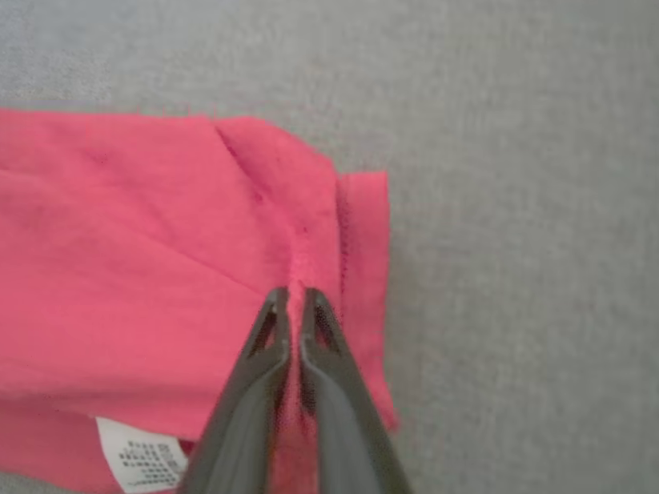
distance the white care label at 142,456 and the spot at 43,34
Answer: The distance is about 19.3 centimeters.
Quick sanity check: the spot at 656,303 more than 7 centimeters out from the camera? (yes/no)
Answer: Yes
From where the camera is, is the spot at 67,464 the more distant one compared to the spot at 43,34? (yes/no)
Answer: No
